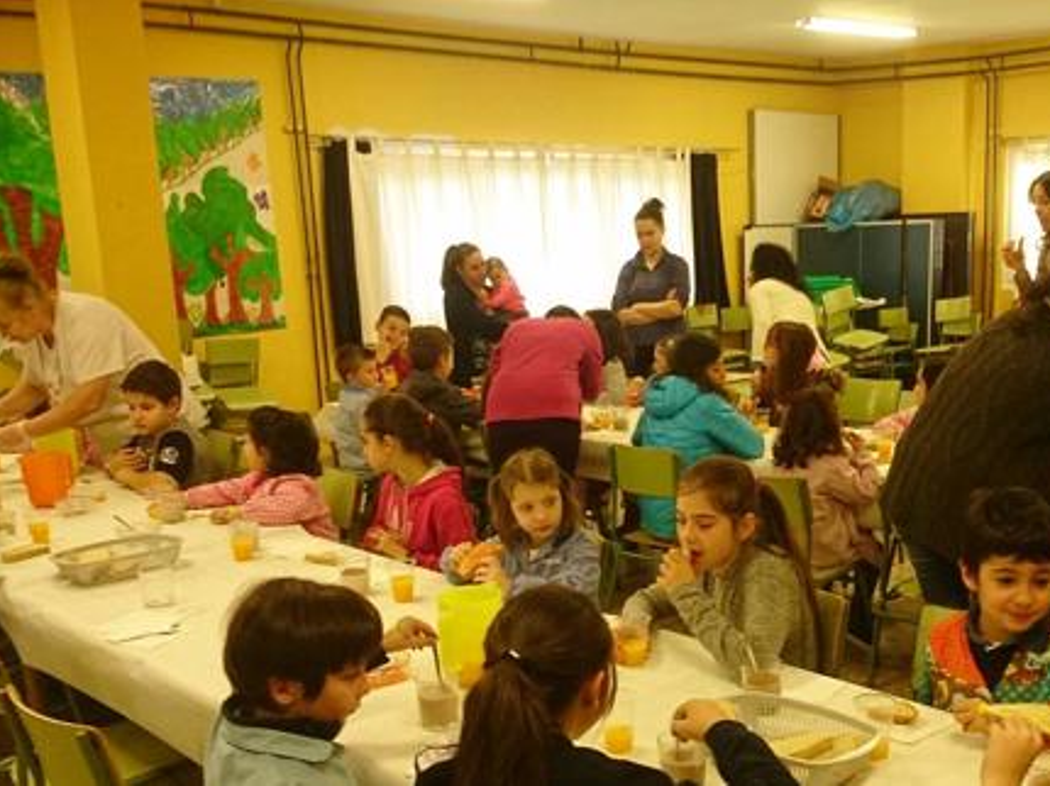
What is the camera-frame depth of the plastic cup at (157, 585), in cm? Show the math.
Edge pixels: (164, 568), (164, 608)
Physical span parallel to the image plane ≈ 10.6 cm
Apparent span = 608 − 568 = 40 px
Focal length ≈ 1120 px
Depth = focal length × physical span ÷ apparent span = 1120 × 10.6 ÷ 40 = 296.8 cm
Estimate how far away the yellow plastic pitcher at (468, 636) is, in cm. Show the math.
Edge pixels: (493, 583), (458, 686)
Physical span parallel to the image plane ≈ 22.4 cm
Apparent span = √((493 − 458)² + (686 − 583)²) = 109 px
Depth = focal length × physical span ÷ apparent span = 1120 × 22.4 ÷ 109 = 230.2 cm
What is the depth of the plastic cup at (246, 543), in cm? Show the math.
Edge pixels: (243, 519), (243, 561)
Physical span parallel to the image plane ≈ 12.5 cm
Apparent span = 561 − 519 = 42 px
Depth = focal length × physical span ÷ apparent span = 1120 × 12.5 ÷ 42 = 333.3 cm
